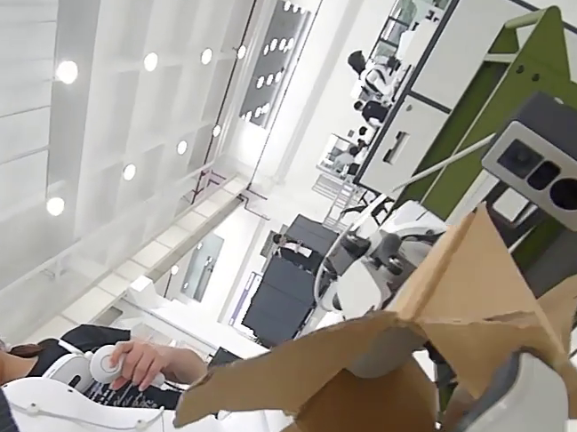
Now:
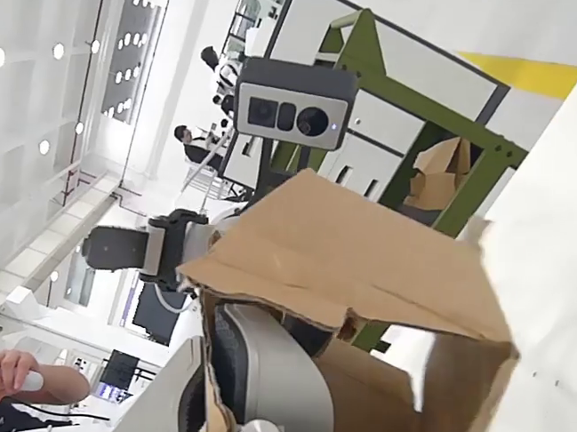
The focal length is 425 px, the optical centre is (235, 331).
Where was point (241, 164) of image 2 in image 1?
[380, 172]
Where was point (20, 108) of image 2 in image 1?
[166, 110]
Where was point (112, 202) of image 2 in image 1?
[238, 203]
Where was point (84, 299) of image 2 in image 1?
[199, 294]
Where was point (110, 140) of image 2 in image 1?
[244, 143]
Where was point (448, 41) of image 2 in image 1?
out of view
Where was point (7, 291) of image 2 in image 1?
[131, 278]
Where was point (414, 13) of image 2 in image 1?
out of view
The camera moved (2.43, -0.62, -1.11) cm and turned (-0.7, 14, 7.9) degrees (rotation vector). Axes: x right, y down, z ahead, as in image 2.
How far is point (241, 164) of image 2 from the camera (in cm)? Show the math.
Same point in image 1: (380, 172)
Lens distortion: small
Without the rotation = (380, 172) rotated by (0.7, -14, -7.9) degrees = (249, 163)
Disparity in x = 249 − 241 = 8 px, too small to triangulate
Depth by eye ≈ 139.8 cm
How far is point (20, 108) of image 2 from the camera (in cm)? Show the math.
Same point in image 1: (166, 110)
Lens distortion: too large to triangulate
Depth by eye ≈ 466.9 cm
